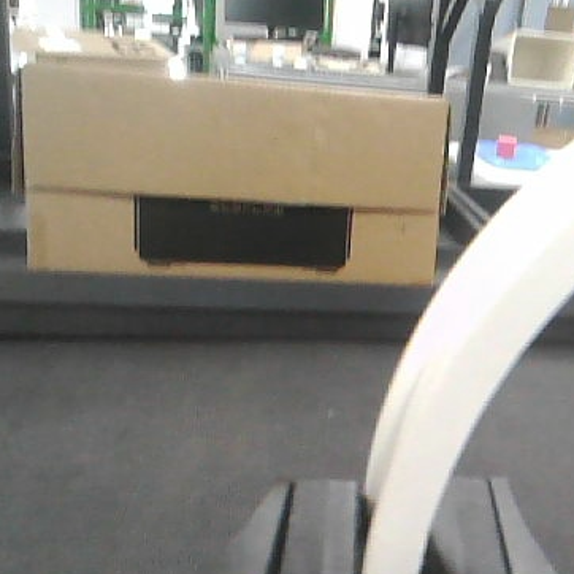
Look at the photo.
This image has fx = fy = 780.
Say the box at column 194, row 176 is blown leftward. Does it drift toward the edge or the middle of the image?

the edge

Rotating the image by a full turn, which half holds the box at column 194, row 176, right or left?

left

